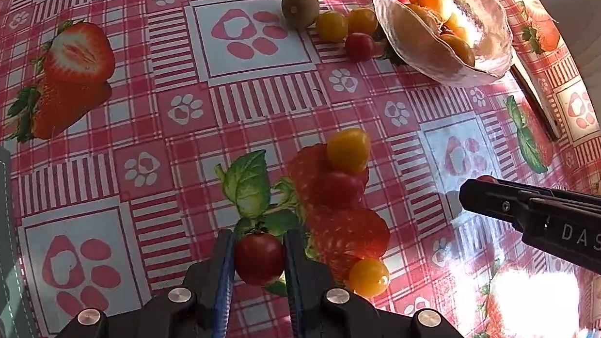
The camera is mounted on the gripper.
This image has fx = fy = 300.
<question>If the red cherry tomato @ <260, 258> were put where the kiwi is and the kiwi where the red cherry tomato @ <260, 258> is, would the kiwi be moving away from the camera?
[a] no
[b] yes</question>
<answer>[a] no</answer>
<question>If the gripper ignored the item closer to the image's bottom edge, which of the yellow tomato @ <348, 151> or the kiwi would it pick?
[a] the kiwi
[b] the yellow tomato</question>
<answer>[a] the kiwi</answer>
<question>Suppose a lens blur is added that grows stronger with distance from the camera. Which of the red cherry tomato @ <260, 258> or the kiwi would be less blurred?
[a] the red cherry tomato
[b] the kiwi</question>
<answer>[a] the red cherry tomato</answer>
